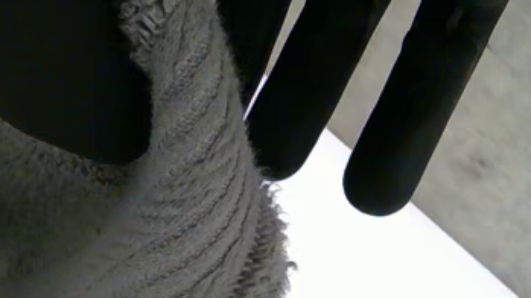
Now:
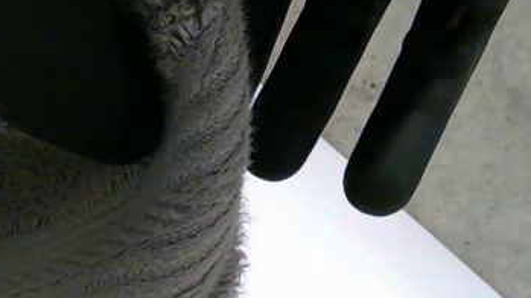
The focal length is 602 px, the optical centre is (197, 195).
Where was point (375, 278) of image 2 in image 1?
out of view
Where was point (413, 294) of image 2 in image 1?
out of view
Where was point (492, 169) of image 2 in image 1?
out of view
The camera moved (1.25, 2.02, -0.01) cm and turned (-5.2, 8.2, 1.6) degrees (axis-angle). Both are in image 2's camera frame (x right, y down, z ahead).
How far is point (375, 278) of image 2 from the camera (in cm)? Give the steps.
Match in image 1: out of view, so can't triangulate
Depth ≈ 45.1 cm
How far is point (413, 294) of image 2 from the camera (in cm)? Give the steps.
Match in image 1: out of view, so can't triangulate
Depth ≈ 47.4 cm
